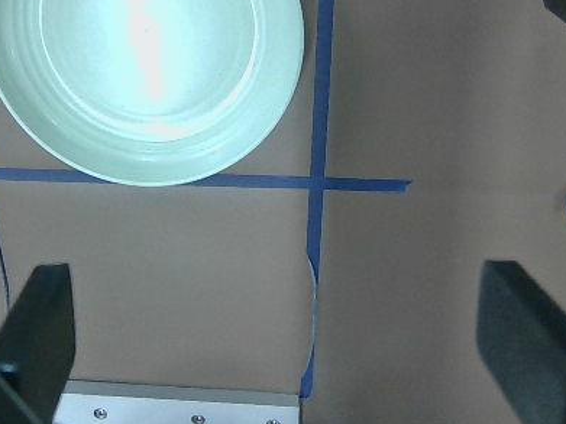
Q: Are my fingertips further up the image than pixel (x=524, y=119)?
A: No.
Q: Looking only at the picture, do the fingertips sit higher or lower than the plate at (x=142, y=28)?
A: Lower.
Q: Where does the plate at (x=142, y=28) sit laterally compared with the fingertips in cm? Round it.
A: 7 centimetres left.
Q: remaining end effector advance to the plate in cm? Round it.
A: 27 centimetres.
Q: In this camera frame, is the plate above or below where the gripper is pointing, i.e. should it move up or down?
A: Up.
